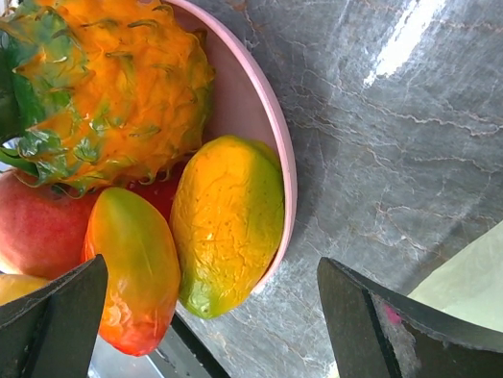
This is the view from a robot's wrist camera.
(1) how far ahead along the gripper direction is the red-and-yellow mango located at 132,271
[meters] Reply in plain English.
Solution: Around 0.012 metres forward.
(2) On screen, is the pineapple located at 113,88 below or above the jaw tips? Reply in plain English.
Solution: The pineapple located at 113,88 appears above the jaw tips in the 2D image.
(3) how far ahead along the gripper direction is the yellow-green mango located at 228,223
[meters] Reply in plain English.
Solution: Around 0.031 metres forward.
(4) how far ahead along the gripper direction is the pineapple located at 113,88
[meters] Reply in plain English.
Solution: Around 0.064 metres forward.
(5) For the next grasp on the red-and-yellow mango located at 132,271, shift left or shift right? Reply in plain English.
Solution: Pretty sure it's left.
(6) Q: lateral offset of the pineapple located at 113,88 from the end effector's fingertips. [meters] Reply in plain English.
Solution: 0.042 metres left, roughly.
